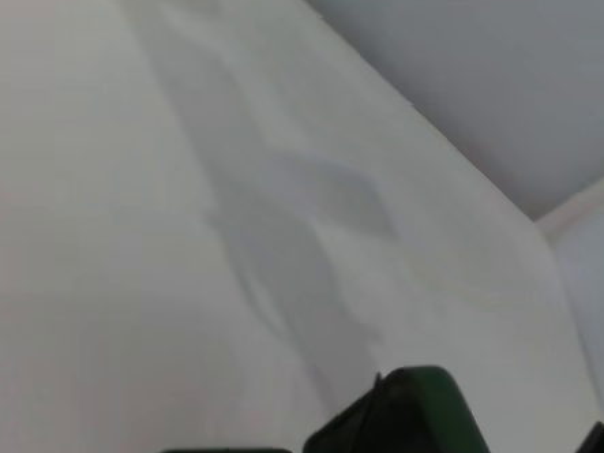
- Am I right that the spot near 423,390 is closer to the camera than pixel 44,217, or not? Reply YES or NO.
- YES
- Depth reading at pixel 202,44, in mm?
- Approx. 404 millimetres
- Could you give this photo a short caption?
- Shadow across a pale, plain surface
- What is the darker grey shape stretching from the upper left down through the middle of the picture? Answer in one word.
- Shadow
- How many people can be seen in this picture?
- There are no people in view.
